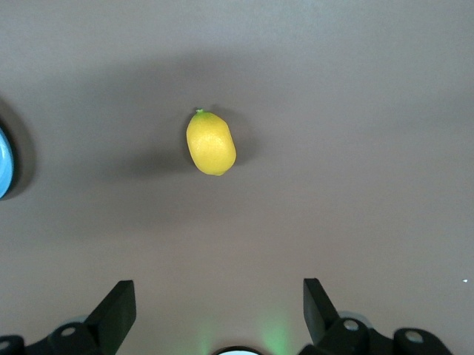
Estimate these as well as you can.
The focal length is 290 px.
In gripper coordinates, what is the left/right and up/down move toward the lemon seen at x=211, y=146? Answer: Left by 2.2 centimetres and up by 7.7 centimetres
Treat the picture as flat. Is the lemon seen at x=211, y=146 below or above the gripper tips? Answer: Above
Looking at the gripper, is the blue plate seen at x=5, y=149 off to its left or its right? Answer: Left
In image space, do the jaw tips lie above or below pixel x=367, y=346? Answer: Above
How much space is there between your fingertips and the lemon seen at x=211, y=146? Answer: About 22.5 centimetres
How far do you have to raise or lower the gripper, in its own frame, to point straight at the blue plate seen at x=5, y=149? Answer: Up by 7.3 centimetres
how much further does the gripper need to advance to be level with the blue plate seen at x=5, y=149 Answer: About 24.4 centimetres
